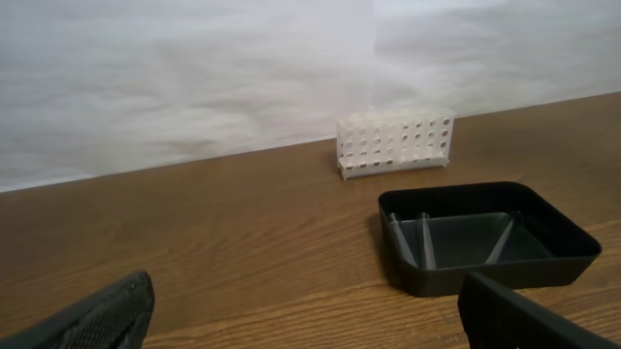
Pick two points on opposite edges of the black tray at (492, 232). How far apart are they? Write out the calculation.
True size ~ 19.1 cm
Edges: (390, 245), (581, 229)
Apparent size = sqrt((581 - 390)**2 + (245 - 229)**2) = 192 px
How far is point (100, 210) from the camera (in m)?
0.48
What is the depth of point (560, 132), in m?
0.61
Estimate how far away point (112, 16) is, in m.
0.48
